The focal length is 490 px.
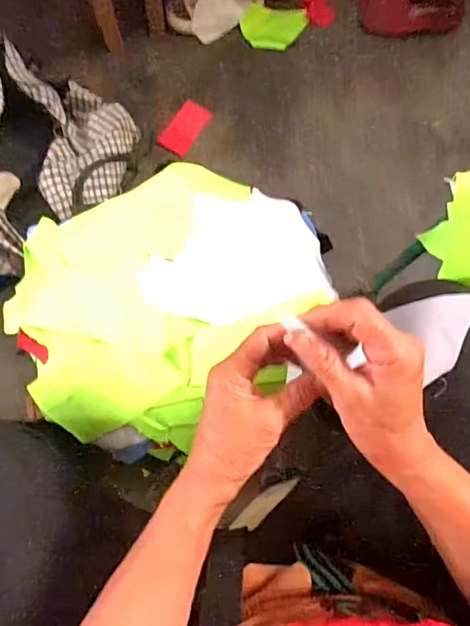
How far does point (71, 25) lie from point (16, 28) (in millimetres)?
108

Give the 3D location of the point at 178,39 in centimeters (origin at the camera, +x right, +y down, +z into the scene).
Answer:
(-12.9, -62.1, 111.5)

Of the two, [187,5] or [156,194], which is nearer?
[156,194]

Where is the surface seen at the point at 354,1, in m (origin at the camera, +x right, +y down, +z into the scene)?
(0.281, -0.731, 1.154)

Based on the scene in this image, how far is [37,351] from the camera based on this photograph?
0.581 meters

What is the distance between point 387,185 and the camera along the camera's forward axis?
1.014 metres

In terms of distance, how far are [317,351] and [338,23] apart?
111.2 centimetres

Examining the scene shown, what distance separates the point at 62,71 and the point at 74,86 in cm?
6.8

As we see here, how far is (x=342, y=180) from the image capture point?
1015mm

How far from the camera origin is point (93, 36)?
3.451ft

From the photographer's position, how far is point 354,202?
1.017 metres

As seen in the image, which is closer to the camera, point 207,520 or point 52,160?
point 207,520

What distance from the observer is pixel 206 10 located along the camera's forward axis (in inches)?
43.90

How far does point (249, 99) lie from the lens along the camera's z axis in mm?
1082

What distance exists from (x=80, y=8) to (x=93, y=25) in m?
0.038

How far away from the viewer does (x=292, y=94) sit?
1.072 m

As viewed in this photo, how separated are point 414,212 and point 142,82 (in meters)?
0.656

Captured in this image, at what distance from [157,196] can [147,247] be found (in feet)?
0.219

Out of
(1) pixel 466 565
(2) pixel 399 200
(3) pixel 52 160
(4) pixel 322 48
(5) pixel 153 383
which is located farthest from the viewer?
(4) pixel 322 48

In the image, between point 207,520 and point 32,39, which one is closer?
point 207,520

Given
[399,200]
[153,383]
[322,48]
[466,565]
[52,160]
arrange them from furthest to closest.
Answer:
[322,48]
[399,200]
[52,160]
[153,383]
[466,565]

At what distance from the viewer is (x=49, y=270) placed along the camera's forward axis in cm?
58.1

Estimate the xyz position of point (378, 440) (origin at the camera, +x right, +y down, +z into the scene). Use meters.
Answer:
(0.092, 0.082, 0.315)
